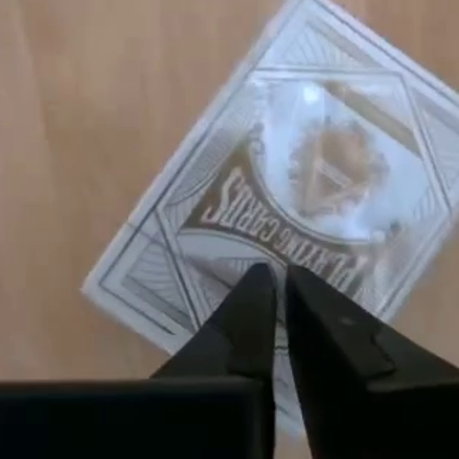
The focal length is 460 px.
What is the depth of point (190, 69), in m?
0.126
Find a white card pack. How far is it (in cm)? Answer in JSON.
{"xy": [302, 217], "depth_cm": 12.5}
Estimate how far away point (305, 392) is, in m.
0.082
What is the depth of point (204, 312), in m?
0.122
